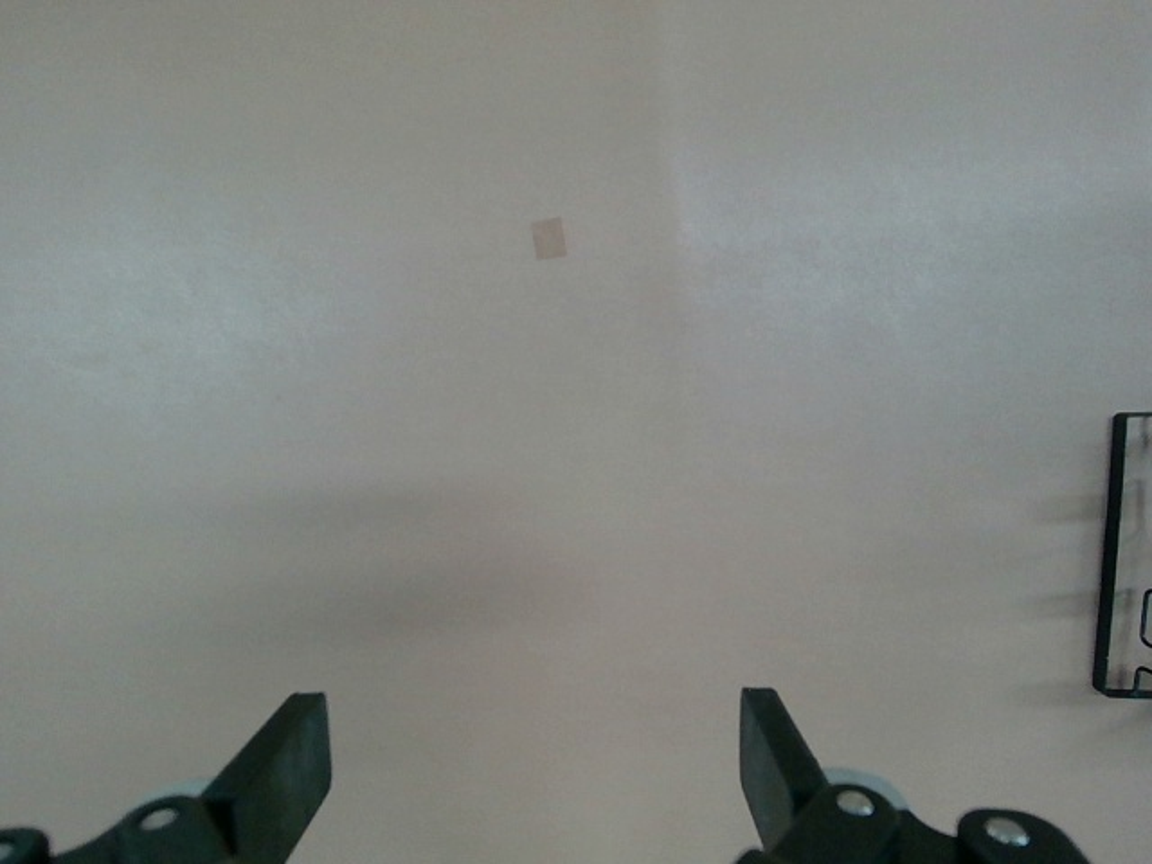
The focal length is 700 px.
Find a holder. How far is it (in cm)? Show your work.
Pixel: (1124, 558)
Opposite edges: (1121, 413), (1121, 697)
Size in the image = 697 - 413 = 284 px
Actual size ≈ 23.1 cm
Depth = focal length * actual size / size in the image = 700 * 23.1 / 284 = 56.9 cm
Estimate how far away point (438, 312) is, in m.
0.55
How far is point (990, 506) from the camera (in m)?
0.55
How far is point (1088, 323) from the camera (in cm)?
52.9
